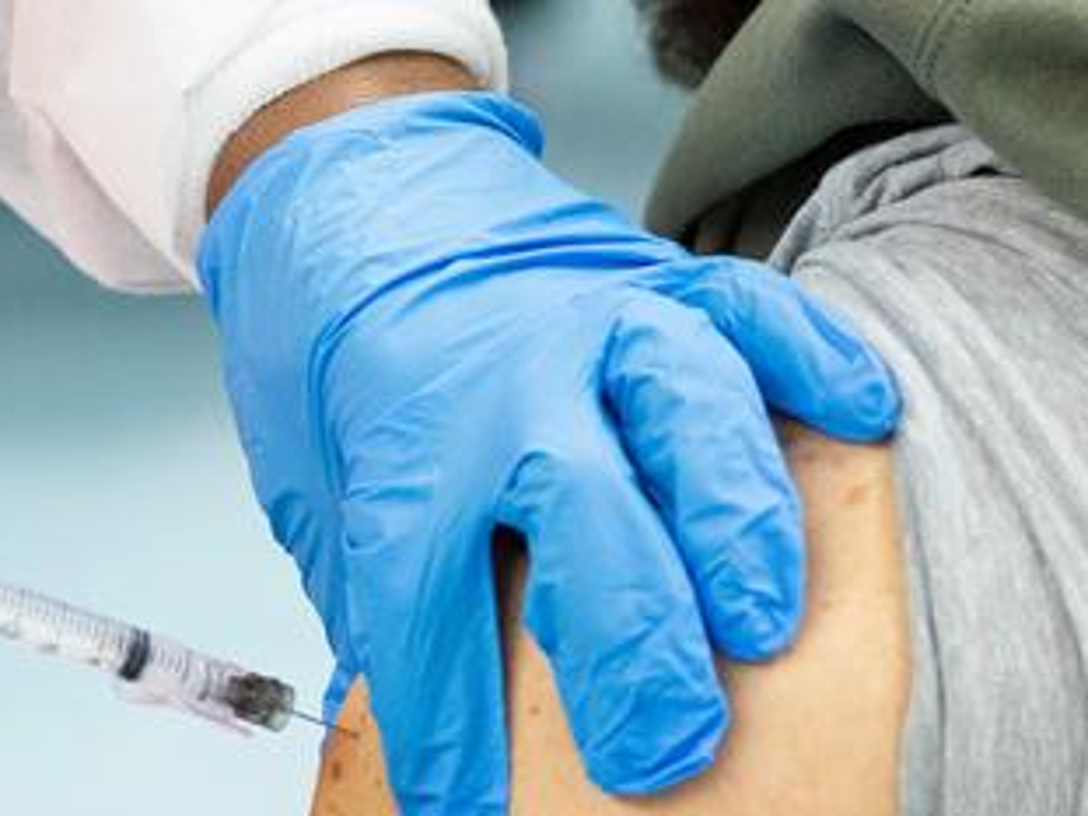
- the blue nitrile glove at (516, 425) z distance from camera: 99.1 cm.
